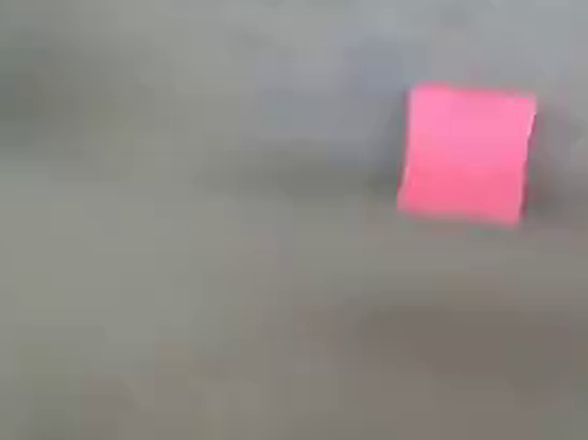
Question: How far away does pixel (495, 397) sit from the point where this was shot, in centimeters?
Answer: ~54.5 cm

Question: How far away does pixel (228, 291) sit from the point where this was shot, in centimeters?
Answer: ~56.7 cm

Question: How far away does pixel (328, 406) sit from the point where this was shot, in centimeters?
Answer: ~56.8 cm

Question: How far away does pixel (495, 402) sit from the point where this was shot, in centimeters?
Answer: ~54.5 cm

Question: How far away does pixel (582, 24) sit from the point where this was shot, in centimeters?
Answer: ~49.1 cm

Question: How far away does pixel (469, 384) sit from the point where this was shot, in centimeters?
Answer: ~54.7 cm

